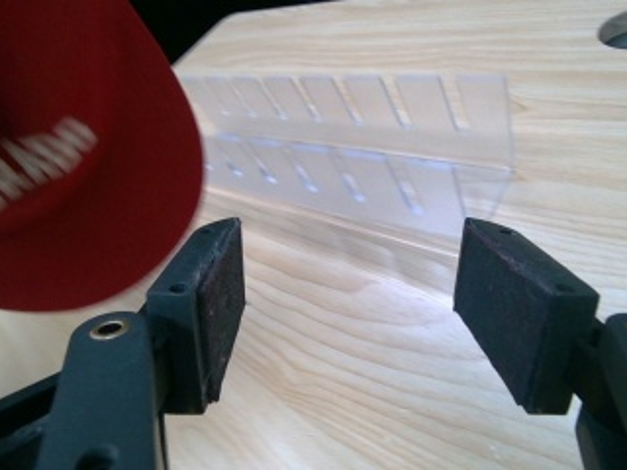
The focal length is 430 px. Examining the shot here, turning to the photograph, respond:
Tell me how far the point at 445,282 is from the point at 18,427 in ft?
0.673

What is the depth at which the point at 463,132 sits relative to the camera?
261 mm

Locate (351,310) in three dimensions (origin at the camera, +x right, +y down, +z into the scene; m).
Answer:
(0.022, 0.044, 0.249)

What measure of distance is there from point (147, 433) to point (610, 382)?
6.6 centimetres

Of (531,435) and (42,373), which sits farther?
(42,373)

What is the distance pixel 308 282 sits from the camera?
0.274 m

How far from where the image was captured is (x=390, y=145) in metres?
0.307

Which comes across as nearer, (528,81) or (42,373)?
(528,81)

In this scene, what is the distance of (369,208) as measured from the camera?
26.4 centimetres

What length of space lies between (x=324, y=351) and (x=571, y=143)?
193 mm

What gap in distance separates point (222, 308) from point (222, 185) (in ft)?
0.976

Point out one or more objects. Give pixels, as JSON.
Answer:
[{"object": "clear plastic organizer tray", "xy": [363, 147]}]

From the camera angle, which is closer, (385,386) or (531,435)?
(531,435)

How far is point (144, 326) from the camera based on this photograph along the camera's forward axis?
69 mm

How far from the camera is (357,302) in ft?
0.821

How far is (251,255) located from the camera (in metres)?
0.312

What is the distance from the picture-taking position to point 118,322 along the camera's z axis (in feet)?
0.230

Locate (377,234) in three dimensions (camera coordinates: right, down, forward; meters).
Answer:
(0.041, -0.001, 0.275)
